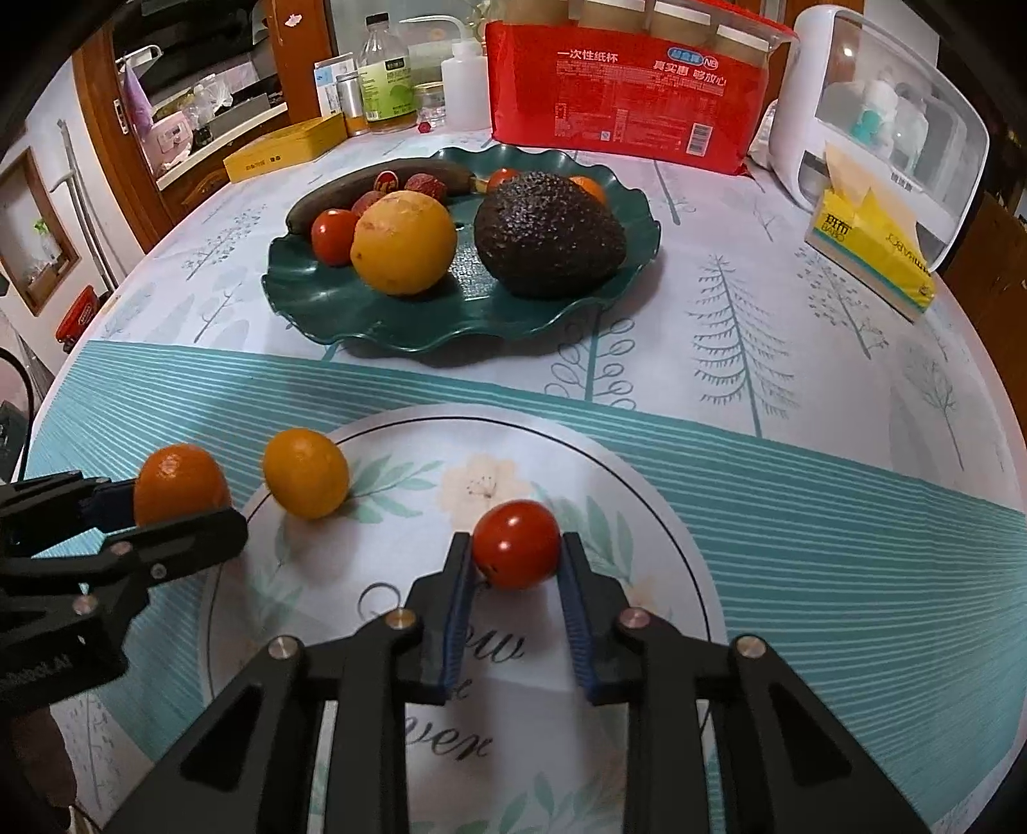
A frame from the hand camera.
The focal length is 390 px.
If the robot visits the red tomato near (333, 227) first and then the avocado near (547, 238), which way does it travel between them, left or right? Right
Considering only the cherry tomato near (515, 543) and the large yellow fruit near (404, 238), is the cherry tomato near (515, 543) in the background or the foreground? The foreground
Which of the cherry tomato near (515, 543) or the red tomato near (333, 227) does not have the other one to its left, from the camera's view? The red tomato
